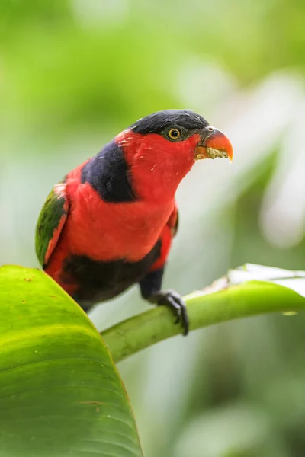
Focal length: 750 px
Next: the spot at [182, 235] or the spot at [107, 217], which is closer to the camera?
The spot at [107, 217].
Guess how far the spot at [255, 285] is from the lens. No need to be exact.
0.39m.
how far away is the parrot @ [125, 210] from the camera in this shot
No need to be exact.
0.43m.
